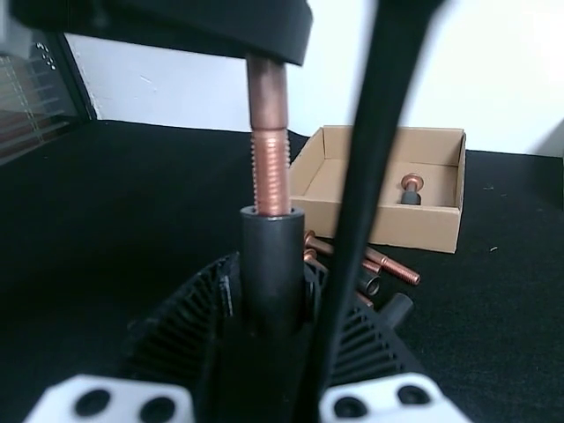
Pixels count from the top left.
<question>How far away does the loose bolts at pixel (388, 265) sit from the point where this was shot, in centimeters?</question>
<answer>around 28.9 cm</answer>
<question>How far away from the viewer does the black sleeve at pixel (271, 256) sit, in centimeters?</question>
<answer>around 10.4 cm</answer>
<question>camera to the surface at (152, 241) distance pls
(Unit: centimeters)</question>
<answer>around 37.2 cm</answer>
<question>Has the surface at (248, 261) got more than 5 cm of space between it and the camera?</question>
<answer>yes</answer>
